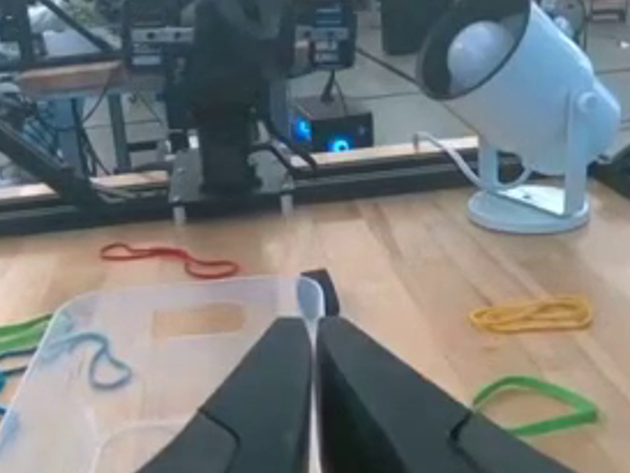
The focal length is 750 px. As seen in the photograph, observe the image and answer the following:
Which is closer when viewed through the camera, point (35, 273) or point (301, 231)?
point (35, 273)

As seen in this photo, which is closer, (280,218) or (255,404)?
(255,404)

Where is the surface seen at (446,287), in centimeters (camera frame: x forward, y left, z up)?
(57.4, -9.7, -3.8)

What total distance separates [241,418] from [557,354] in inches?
17.01

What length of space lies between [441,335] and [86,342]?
24.6cm

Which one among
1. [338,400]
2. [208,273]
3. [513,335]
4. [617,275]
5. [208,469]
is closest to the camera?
[208,469]

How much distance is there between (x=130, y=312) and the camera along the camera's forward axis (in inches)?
21.85

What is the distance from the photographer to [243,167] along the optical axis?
748 mm

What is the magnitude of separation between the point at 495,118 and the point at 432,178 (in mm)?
167

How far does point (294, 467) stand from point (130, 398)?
0.41 metres

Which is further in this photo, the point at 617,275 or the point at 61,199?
the point at 61,199

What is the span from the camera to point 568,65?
61.7 centimetres

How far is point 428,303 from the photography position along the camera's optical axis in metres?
0.55

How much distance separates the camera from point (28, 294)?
0.60 meters

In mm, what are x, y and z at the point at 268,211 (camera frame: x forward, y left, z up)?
(759, 49, 26)

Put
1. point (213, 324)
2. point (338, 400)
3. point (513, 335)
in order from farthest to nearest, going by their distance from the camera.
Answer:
1. point (213, 324)
2. point (513, 335)
3. point (338, 400)

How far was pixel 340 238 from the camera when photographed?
68.0cm

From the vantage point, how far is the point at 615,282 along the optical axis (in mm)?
563

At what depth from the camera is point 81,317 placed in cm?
54.7

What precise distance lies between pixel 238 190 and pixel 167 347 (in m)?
0.28

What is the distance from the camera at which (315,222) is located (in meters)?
0.72

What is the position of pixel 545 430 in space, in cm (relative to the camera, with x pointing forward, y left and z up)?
(40.1, -11.9, -10.1)

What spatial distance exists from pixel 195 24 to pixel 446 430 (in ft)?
1.75
